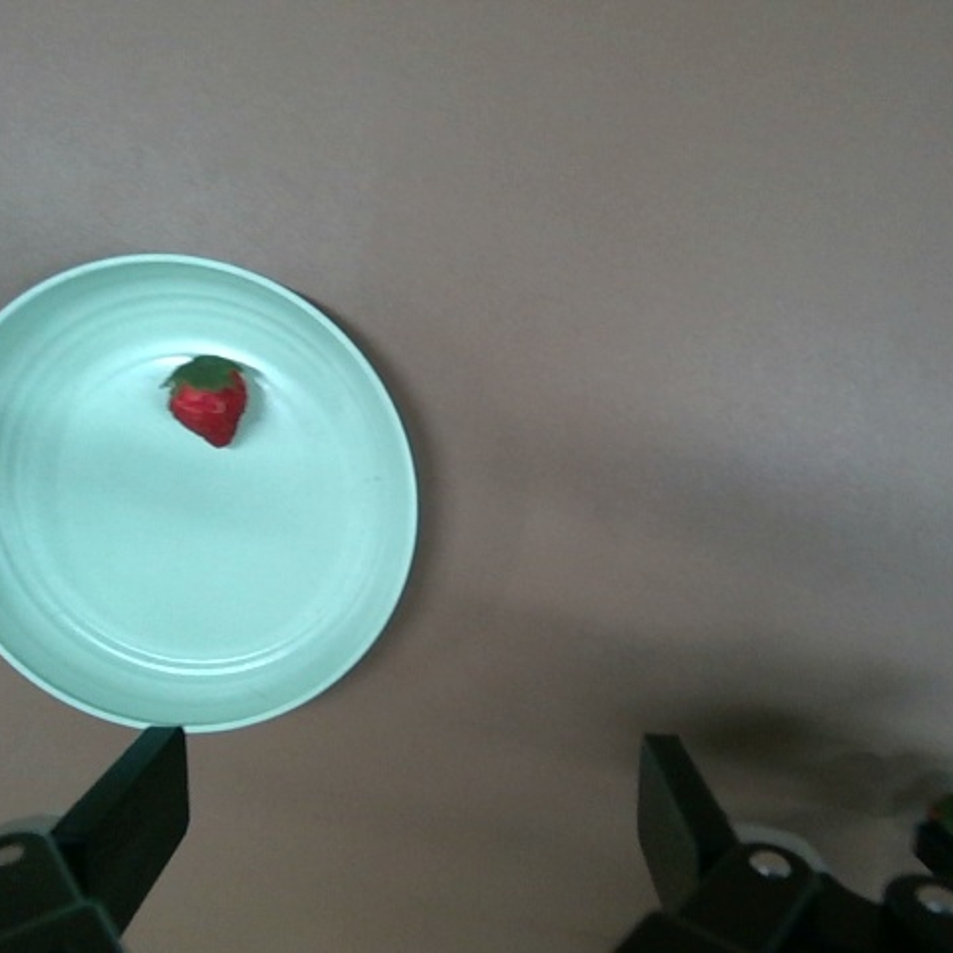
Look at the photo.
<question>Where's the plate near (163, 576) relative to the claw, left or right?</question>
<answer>Left</answer>
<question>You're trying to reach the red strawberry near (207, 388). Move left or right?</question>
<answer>Left</answer>
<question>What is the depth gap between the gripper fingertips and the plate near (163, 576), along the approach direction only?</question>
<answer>17.2 centimetres</answer>
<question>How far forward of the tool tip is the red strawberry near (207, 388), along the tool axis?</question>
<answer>14.1 centimetres</answer>
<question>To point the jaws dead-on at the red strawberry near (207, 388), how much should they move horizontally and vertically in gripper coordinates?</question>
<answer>8.9 centimetres to the left / 8.8 centimetres up</answer>
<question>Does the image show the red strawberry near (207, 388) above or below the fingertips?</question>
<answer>Above</answer>
